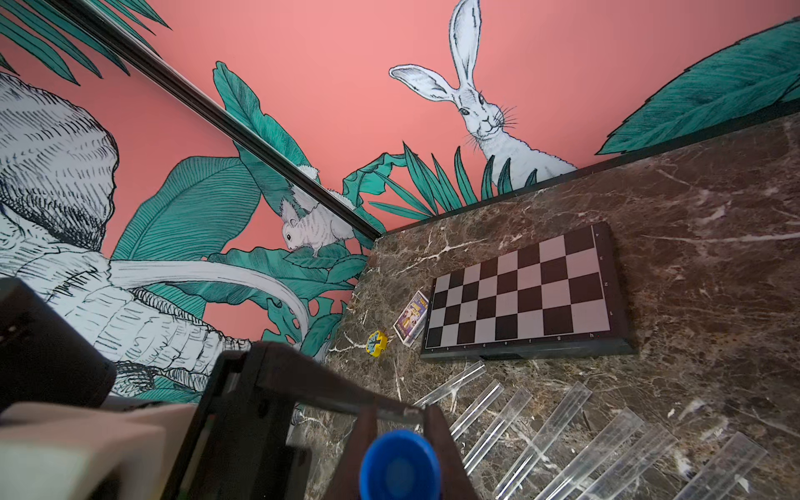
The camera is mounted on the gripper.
Suppose you drive the end effector forward by 0.4 m. Would you still come up short of the chessboard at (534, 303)? no
Looking at the gripper, is the chessboard off to its left or its right? It's right for the chessboard.
Identify whether the test tube at (521, 398) is left or right of the gripper in the image. Right, judging by the image.
